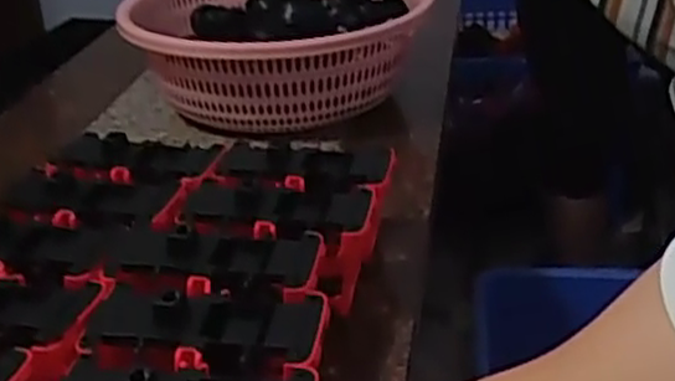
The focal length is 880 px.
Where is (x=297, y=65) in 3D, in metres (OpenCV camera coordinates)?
(-0.044, -0.136, 0.949)

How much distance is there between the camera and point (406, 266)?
0.807 meters

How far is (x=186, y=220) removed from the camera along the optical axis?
0.697 m

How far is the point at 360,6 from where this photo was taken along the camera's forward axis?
1.092m

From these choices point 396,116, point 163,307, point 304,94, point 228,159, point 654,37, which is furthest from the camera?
point 654,37

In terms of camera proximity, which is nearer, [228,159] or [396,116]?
[228,159]

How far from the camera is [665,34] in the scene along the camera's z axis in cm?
141.4

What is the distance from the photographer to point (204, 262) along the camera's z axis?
0.624m

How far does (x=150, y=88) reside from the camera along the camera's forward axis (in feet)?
3.857

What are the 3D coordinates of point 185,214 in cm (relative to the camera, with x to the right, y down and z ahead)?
(-12.1, 1.9, 70.1)

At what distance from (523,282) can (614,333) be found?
968 millimetres

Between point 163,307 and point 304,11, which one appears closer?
point 163,307

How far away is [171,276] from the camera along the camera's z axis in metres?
0.629

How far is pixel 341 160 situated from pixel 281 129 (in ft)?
0.914

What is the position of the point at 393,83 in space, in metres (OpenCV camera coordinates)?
(0.069, -0.131, 1.081)

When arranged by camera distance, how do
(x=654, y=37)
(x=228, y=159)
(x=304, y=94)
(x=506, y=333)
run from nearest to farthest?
(x=228, y=159) < (x=304, y=94) < (x=506, y=333) < (x=654, y=37)

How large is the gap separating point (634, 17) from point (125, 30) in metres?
0.866

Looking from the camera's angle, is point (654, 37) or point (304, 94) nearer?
point (304, 94)

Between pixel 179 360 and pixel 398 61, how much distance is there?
60.3 centimetres

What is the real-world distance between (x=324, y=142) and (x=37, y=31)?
1527mm

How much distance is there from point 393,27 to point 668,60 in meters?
0.670

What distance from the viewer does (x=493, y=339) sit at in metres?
1.228

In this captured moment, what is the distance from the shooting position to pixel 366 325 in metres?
0.741
